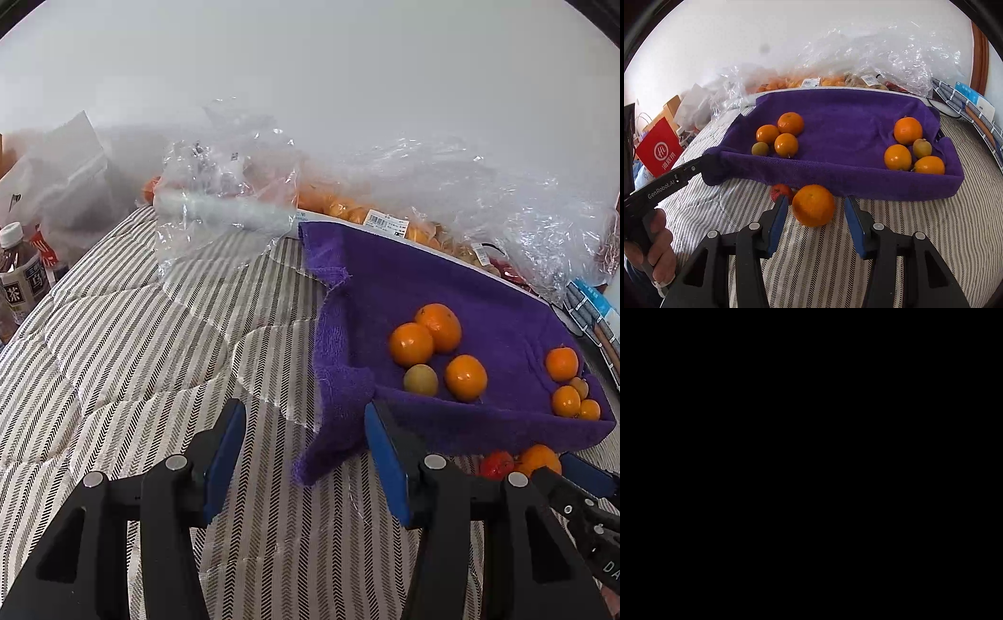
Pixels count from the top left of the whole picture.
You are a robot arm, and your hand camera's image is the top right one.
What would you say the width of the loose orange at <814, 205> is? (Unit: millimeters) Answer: 39 millimeters, roughly.
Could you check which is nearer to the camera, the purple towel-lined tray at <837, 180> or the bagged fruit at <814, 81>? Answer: The purple towel-lined tray is closer to the camera.
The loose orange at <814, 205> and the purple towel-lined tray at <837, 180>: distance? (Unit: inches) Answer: Best guess: 1.3 inches.
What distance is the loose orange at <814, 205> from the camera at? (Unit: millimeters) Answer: Maybe 119 millimeters.
